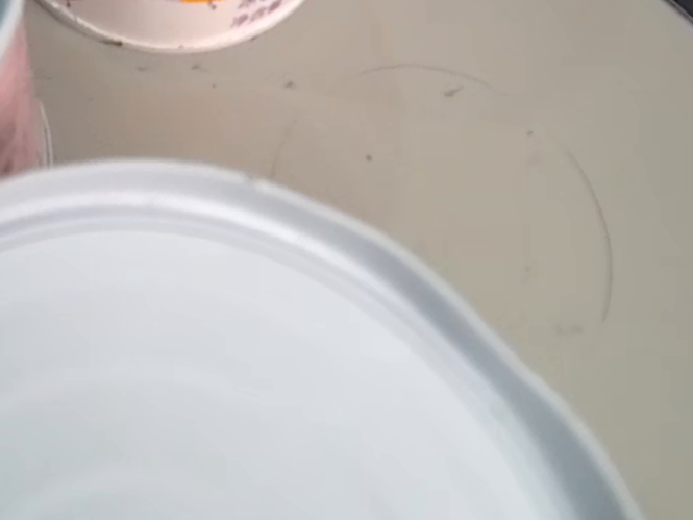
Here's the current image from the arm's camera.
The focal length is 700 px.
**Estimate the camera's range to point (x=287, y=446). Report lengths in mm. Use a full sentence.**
The range from the camera to point (x=287, y=446) is 58 mm.

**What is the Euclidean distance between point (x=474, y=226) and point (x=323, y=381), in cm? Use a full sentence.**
The distance separating point (x=474, y=226) and point (x=323, y=381) is roughly 8.7 cm.

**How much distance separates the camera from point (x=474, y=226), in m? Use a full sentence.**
From the lens, point (x=474, y=226) is about 0.144 m away.

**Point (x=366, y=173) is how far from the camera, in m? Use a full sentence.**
Measured from the camera, point (x=366, y=173) is 0.140 m away.

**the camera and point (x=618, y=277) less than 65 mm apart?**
no

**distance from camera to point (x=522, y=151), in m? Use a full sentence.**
The distance between the lens and point (x=522, y=151) is 0.151 m.

